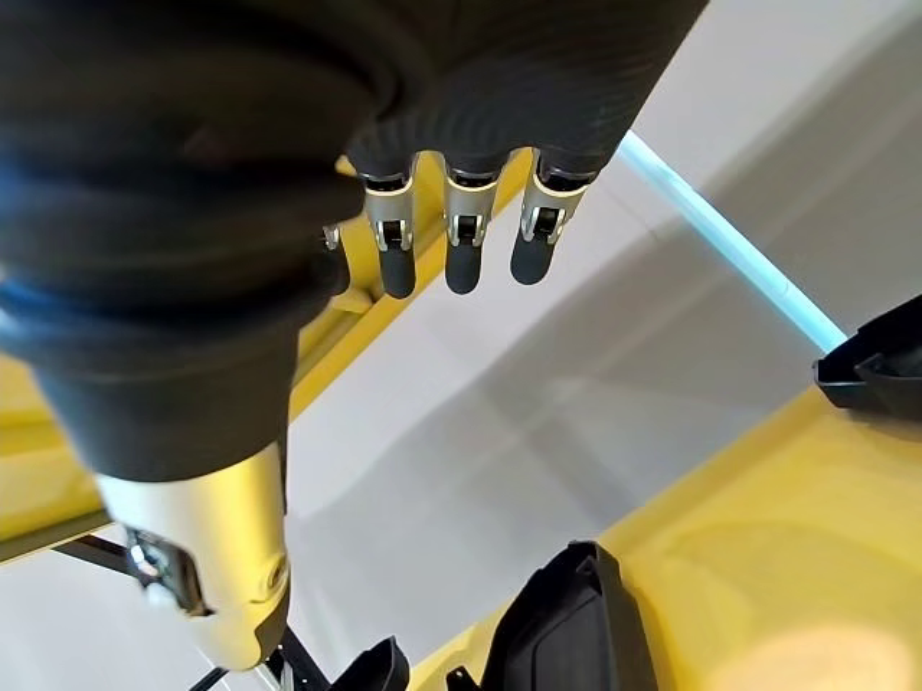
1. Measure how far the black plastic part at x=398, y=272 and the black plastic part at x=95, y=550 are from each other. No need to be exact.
Around 54 cm.
